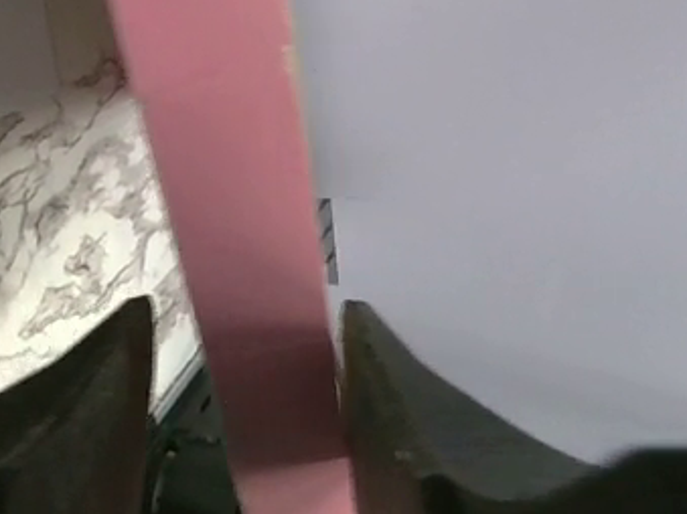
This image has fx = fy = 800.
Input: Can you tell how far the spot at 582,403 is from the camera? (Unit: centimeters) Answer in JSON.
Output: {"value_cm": 74.6}
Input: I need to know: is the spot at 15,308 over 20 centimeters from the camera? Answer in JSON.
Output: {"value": true}
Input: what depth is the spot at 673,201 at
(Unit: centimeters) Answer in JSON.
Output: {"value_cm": 61.4}
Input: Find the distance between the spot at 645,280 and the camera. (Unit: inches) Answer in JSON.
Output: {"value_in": 25.9}
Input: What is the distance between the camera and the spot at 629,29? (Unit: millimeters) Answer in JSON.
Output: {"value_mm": 558}
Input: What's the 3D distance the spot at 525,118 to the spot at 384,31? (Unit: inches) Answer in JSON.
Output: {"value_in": 5.0}
